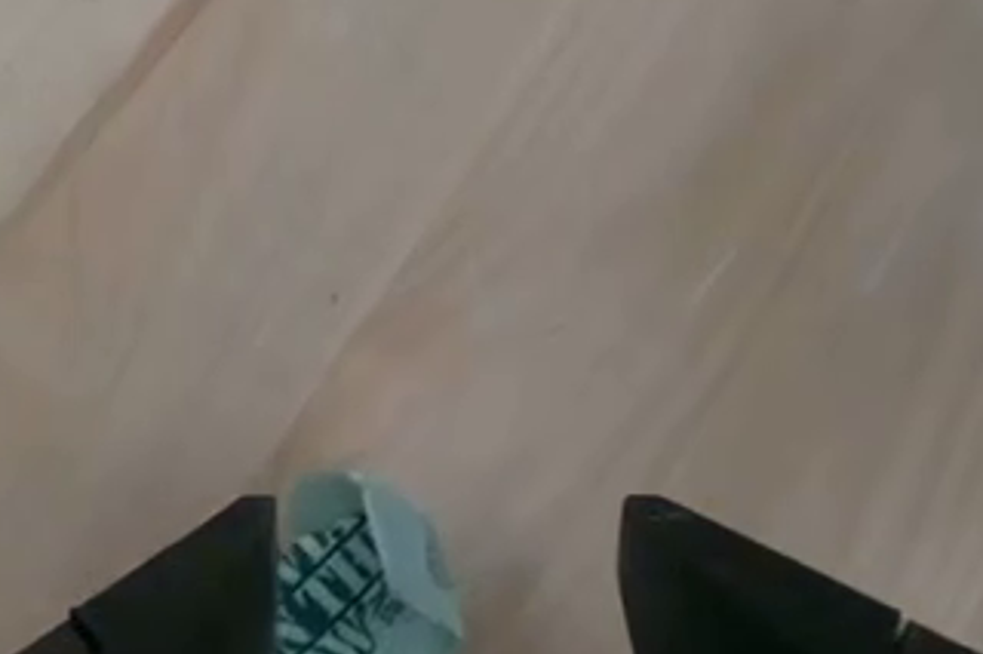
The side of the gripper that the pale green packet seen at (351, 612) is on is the left.
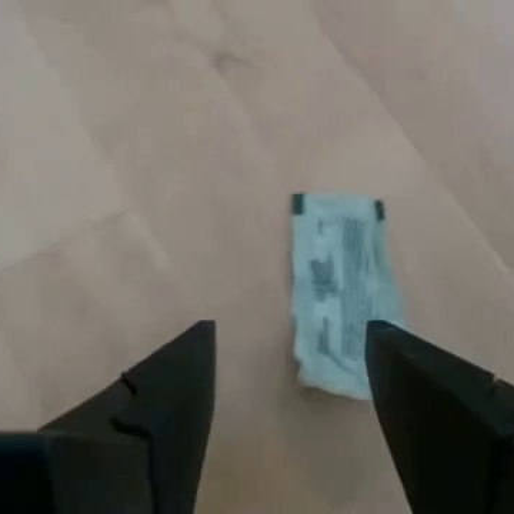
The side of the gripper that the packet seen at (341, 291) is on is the right.
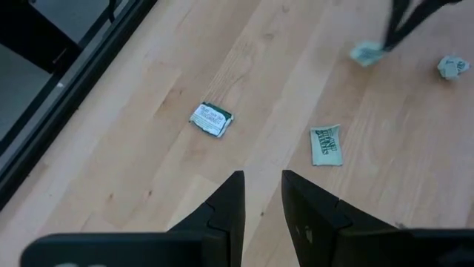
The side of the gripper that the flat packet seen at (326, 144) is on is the right.
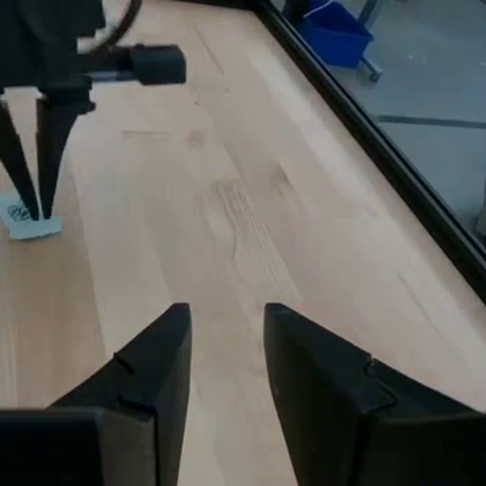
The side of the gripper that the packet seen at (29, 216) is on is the left.
